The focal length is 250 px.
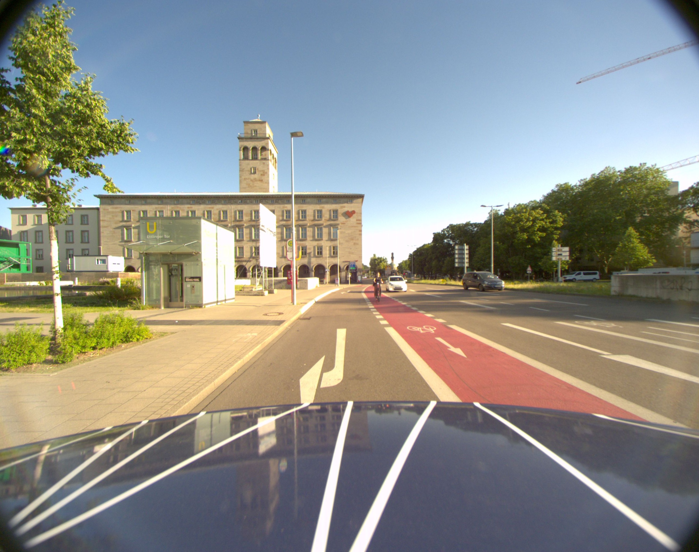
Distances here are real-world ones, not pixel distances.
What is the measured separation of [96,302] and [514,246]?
229 ft

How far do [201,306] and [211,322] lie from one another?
3403mm

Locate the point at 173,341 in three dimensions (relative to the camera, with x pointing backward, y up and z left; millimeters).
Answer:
(-6208, -1584, 4486)

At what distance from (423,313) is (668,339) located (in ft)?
21.1

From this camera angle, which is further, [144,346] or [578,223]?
[578,223]

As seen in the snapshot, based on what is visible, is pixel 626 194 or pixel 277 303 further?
pixel 626 194

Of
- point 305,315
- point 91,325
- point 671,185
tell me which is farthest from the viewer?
point 671,185

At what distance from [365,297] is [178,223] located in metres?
12.0

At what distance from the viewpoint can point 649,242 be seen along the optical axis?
167 feet

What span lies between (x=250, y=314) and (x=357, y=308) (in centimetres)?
515

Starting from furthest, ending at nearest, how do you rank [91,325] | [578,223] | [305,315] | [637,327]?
[578,223], [305,315], [637,327], [91,325]

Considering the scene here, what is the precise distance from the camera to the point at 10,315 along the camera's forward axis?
982cm

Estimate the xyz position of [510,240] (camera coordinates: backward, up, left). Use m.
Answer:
(-54.25, 8.42, -35.21)

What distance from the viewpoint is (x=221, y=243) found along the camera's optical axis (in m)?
13.2

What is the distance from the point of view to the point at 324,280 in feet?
195

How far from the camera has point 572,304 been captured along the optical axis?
11.8 m

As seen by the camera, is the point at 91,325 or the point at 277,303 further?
the point at 277,303

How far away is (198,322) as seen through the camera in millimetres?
8650

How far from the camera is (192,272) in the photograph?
11305mm

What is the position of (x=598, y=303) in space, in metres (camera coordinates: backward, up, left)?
(-11.43, -1.18, -11.53)

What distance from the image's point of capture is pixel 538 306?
448 inches

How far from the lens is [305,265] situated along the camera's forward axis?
5938 cm

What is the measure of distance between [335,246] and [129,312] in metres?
46.6
